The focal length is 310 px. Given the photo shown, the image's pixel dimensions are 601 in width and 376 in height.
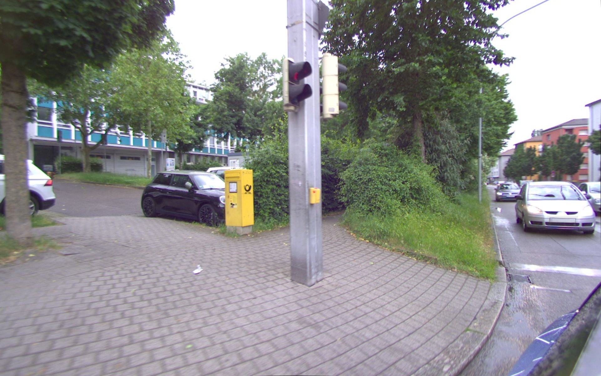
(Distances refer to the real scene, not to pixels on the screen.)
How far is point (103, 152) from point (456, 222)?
42.5 meters

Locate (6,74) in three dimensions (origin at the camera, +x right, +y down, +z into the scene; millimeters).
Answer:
(-4328, -1575, 4631)

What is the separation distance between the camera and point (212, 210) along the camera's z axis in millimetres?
8229

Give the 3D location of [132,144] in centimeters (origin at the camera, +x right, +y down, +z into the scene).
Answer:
(-2071, -484, 3915)

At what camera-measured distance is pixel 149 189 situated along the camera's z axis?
9527 mm

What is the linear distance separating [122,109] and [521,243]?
1985cm

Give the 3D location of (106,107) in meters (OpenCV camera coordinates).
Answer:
(-12.47, -4.89, 20.44)

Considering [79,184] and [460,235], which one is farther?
[79,184]

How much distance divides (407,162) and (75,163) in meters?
25.4

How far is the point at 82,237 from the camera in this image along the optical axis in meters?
6.05

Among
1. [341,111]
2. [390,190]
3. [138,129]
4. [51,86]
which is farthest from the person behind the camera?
[138,129]

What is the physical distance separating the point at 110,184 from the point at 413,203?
18469mm

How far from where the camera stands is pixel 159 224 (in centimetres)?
769

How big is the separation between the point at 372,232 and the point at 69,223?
7186 millimetres

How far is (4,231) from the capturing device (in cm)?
486

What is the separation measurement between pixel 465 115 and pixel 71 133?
37.5 m

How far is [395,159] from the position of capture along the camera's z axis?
28.0 ft

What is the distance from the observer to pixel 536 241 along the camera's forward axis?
7.92m

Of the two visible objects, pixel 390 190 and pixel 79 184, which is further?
pixel 79 184

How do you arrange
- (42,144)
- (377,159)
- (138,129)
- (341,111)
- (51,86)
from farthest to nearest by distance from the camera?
(42,144)
(138,129)
(377,159)
(51,86)
(341,111)

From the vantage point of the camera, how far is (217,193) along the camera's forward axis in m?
8.21

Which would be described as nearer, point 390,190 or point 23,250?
point 23,250

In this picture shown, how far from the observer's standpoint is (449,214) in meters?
7.75
